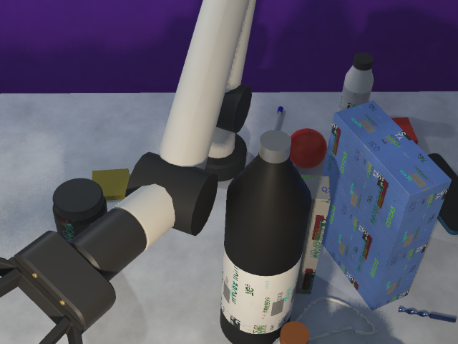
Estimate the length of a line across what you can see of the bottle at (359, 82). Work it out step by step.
Physical size ≈ 4.4 cm
Opposite edges: (344, 80), (372, 85)
Size in pixels = √((372 − 344)² + (85 − 80)²) = 28 px
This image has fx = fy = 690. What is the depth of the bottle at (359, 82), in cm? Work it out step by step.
Depth = focal length × physical size / size in pixels = 690 × 4.4 / 28 = 108.4 cm
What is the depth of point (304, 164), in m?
1.044
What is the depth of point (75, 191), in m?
0.840
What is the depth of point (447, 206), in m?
1.016
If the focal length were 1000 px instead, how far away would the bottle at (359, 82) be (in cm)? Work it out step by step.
Depth = focal length × physical size / size in pixels = 1000 × 4.4 / 28 = 157.1 cm
